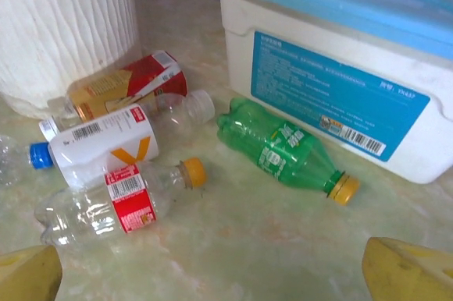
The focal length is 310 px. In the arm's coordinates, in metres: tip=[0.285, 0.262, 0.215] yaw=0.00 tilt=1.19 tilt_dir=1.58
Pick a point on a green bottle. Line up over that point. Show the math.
Green bottle: pixel (283, 149)
Spot straight below the gripper: below the picture
Gap right in the picture ≈ 0.072 m
Gap up in the picture ≈ 0.162 m
Picture right, in the arm's axes = (cos(yaw), sin(yaw)) = (cos(0.00), sin(0.00)) = (1.000, 0.000)
Picture up, in the arm's axes = (-sin(yaw), cos(yaw)) = (0.000, 1.000)
Move = gap right × picture right + gap up × picture up = 0.072 × (1.000, 0.000) + 0.162 × (0.000, 1.000) = (0.072, 0.162) m
New position = tip + move = (0.285, 0.262) + (0.072, 0.162) = (0.357, 0.424) m
Length of the move = √(0.072² + 0.162²) = 0.177 m
Already lined up (within 0.02 m)? 0.177 ≥ 0.02, so no
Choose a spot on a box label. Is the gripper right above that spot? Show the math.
Box label: pixel (356, 106)
Spot straight below the gripper: below the picture
Gap right in the picture ≈ 0.151 m
Gap up in the picture ≈ 0.199 m
Picture right, in the arm's axes = (cos(yaw), sin(yaw)) = (cos(0.00), sin(0.00)) = (1.000, 0.000)
Picture up, in the arm's axes = (-sin(yaw), cos(yaw)) = (0.000, 1.000)
Move = gap right × picture right + gap up × picture up = 0.151 × (1.000, 0.000) + 0.199 × (0.000, 1.000) = (0.151, 0.199) m
New position = tip + move = (0.285, 0.262) + (0.151, 0.199) = (0.436, 0.461) m
Length of the move = √(0.151² + 0.199²) = 0.250 m
Lined up (within 0.02 m)? 0.250 ≥ 0.02, so no
